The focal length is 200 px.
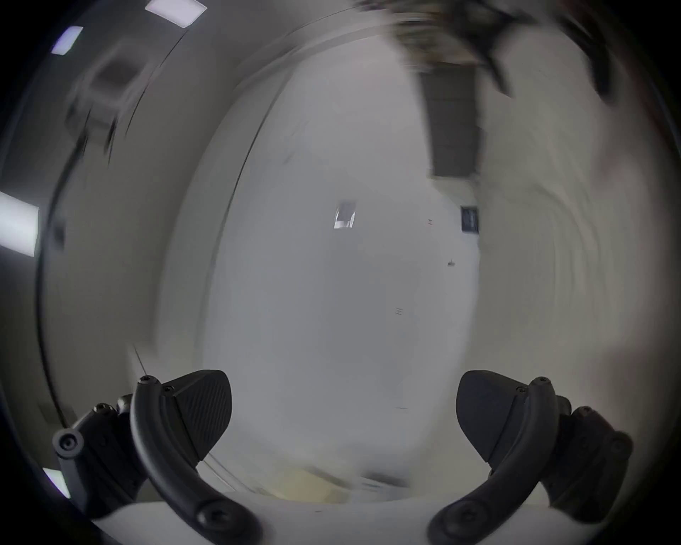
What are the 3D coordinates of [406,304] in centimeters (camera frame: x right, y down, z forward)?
(41.6, 20.1, 122.2)

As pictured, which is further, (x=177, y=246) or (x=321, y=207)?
(x=177, y=246)

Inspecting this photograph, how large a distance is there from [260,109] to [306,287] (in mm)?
2997

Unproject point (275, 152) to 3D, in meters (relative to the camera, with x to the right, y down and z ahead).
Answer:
(-0.737, -1.367, 1.958)

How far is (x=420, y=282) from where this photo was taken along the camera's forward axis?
1205 millimetres

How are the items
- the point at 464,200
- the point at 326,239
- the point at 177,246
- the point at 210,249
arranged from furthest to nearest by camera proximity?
the point at 177,246 > the point at 210,249 > the point at 326,239 > the point at 464,200

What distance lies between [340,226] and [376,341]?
866mm

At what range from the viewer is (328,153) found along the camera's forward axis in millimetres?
1653

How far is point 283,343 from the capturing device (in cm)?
153.1

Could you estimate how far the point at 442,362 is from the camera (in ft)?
3.520

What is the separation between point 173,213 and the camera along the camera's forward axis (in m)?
2.359

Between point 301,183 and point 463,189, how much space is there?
4.430 ft

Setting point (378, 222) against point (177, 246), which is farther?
point (177, 246)

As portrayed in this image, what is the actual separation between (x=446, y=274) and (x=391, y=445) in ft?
4.158

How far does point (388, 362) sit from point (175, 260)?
3.117m

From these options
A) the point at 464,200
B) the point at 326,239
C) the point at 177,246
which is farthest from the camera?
the point at 177,246

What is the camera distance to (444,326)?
110.6 centimetres

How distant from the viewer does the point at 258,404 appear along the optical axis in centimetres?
155.4

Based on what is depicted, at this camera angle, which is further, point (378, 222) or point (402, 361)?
point (378, 222)

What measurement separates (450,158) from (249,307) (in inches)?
77.18

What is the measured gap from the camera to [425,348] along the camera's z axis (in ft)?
3.708

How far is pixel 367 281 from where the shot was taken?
134.6 centimetres

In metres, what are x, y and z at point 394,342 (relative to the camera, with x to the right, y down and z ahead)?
(0.344, 0.442, 1.214)
